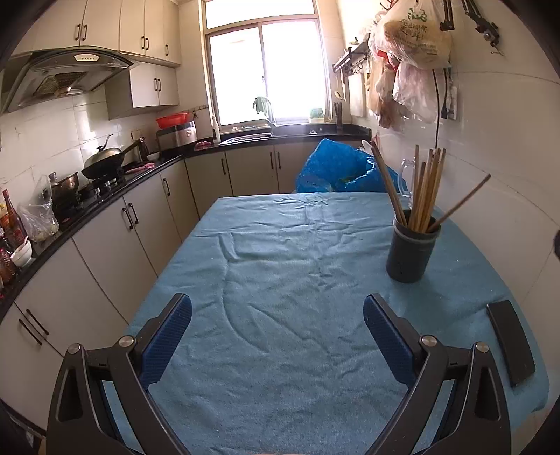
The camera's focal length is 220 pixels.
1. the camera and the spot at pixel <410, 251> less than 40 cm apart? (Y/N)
Y
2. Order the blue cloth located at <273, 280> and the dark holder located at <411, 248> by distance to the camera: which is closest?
Closer: the dark holder
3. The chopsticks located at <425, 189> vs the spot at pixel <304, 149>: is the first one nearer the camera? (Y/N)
Y
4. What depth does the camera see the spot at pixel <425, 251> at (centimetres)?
Close to 27.1 cm.
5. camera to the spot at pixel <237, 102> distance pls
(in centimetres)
Maybe 185.1 cm.
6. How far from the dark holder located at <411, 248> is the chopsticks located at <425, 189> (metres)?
Around 0.109 m, point to point.
